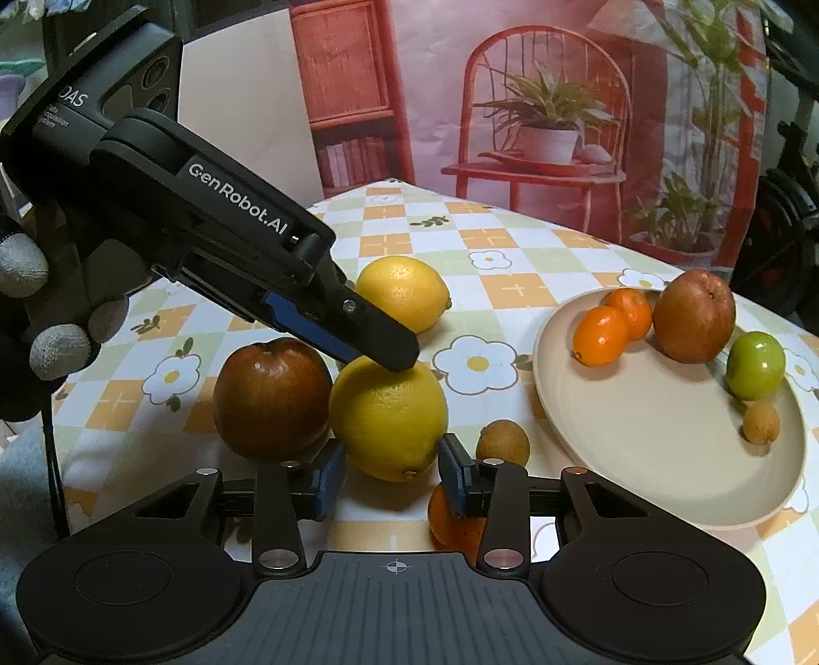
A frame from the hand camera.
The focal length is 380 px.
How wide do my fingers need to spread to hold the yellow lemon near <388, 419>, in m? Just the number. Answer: 0.048
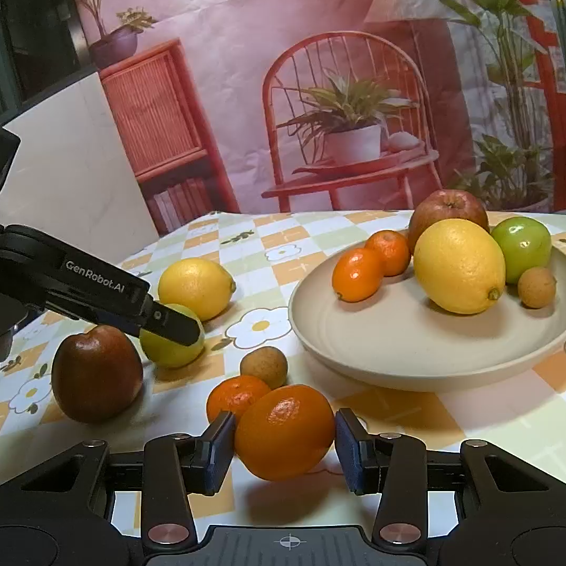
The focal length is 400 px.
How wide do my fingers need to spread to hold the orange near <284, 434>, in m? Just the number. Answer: 0.036
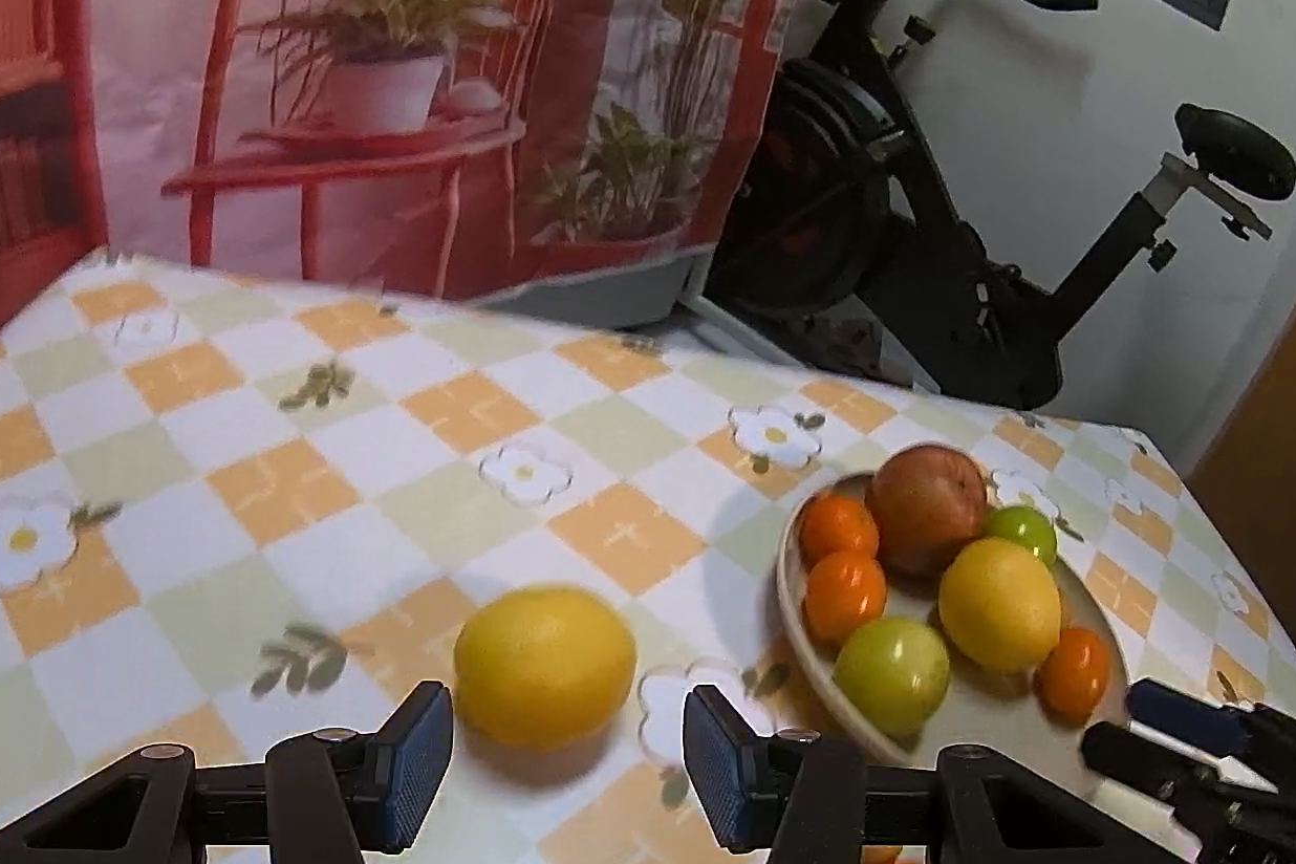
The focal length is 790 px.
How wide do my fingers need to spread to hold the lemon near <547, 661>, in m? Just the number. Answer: 0.059
